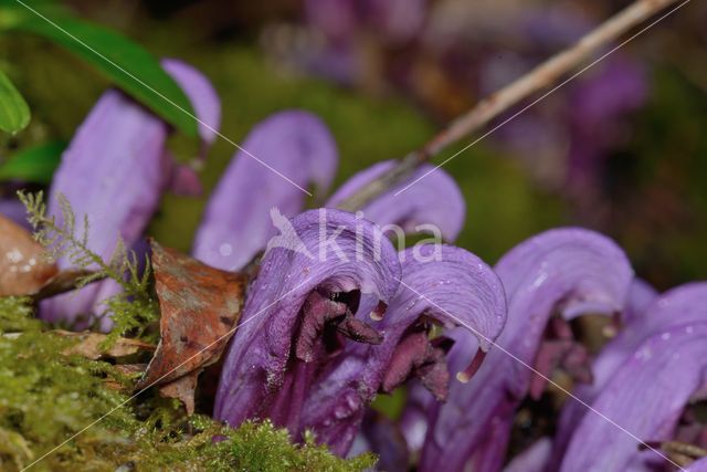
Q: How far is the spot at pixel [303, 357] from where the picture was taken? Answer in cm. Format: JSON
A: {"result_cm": 19}
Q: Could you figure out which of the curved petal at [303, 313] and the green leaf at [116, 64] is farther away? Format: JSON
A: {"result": "green leaf"}
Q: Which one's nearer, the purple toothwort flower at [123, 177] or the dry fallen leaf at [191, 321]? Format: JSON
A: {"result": "dry fallen leaf"}
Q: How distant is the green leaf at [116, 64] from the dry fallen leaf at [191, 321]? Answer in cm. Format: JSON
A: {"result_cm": 5}
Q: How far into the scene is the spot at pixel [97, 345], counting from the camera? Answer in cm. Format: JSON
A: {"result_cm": 18}
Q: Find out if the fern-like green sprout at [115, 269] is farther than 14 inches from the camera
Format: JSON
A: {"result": false}
